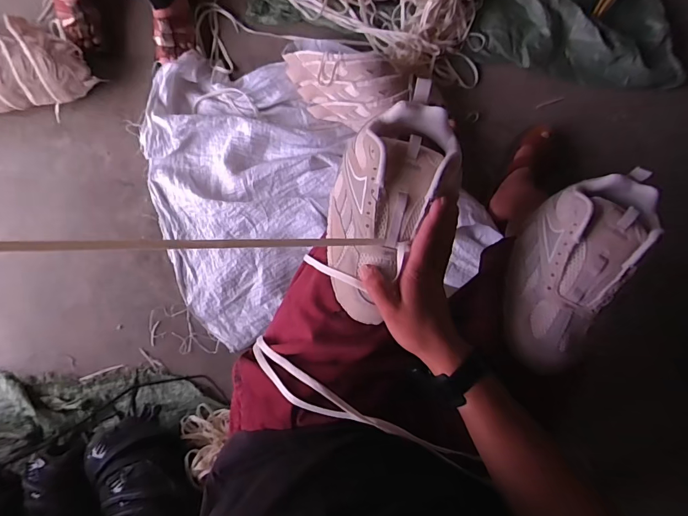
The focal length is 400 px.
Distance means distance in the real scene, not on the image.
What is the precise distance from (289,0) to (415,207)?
85.1 centimetres

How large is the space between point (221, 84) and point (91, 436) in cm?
83.6

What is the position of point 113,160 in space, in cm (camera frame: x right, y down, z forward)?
(-56.5, -23.8, 98.5)

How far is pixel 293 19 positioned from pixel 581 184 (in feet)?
2.855

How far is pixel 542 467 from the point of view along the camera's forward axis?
366 millimetres

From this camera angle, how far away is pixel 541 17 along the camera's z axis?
100.0cm

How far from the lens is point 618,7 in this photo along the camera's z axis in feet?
3.446

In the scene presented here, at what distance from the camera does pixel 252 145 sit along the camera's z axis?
0.965 m

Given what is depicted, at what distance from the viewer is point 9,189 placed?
0.971 m

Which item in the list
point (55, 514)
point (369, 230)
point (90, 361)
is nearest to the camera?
point (369, 230)

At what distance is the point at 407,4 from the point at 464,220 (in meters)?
0.527

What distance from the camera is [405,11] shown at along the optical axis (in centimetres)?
96.0

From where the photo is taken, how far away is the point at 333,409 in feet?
1.443

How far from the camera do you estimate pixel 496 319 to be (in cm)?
50.3

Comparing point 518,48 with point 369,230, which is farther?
point 518,48

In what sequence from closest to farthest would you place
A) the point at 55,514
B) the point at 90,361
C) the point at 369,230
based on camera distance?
the point at 369,230
the point at 55,514
the point at 90,361

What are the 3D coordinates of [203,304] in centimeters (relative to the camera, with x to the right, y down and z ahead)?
(-32.6, 10.7, 93.3)

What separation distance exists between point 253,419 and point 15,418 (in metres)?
0.772

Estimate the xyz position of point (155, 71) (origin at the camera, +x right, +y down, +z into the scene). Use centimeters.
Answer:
(-45.4, -44.8, 96.7)

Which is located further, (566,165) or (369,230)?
(566,165)

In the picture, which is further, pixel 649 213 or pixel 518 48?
pixel 518 48

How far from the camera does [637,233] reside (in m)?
0.438

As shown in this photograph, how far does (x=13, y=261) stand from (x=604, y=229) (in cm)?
117.6
